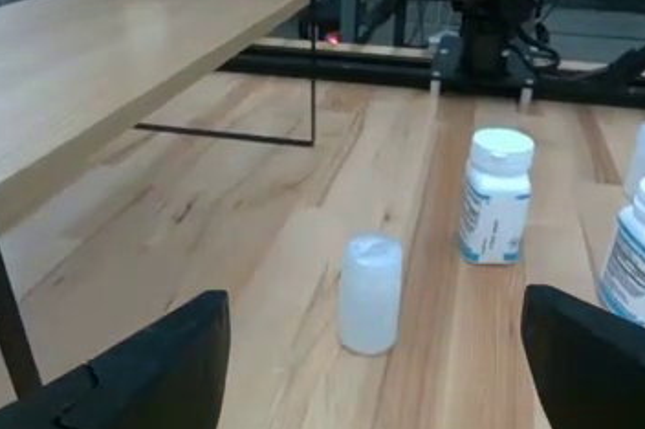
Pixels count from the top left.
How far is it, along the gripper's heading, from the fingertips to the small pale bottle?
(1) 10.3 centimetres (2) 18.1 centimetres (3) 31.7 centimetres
(2) 18.1 centimetres

